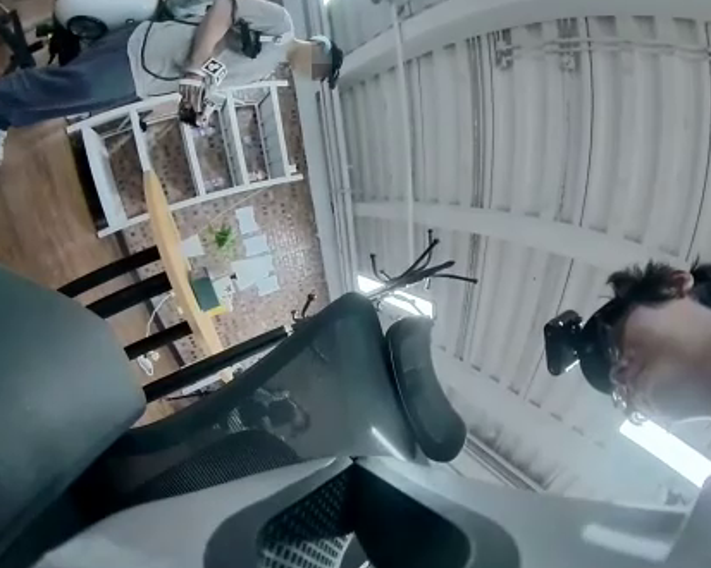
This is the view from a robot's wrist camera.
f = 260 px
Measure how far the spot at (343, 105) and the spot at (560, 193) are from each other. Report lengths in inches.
~102.1in
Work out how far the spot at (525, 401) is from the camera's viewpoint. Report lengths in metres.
~2.051m
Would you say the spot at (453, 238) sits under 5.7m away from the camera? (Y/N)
Y
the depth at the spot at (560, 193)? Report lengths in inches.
~58.9in
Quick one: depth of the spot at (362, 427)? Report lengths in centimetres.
~41.2cm
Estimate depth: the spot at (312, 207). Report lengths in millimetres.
~3143mm
